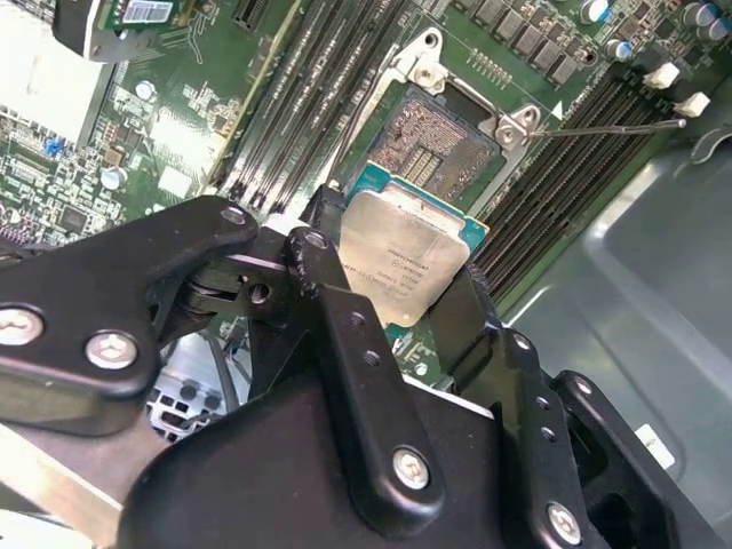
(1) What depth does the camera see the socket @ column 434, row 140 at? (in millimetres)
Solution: 208 millimetres
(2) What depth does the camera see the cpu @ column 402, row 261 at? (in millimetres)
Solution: 148 millimetres
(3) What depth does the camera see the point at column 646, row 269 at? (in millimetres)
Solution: 193 millimetres
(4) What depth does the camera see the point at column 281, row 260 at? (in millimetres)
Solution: 111 millimetres
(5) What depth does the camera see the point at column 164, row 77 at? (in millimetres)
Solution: 194 millimetres
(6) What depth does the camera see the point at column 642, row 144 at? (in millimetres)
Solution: 210 millimetres
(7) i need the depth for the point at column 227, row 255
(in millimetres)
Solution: 101 millimetres
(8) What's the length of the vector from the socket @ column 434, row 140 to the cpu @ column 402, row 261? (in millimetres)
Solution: 85 millimetres
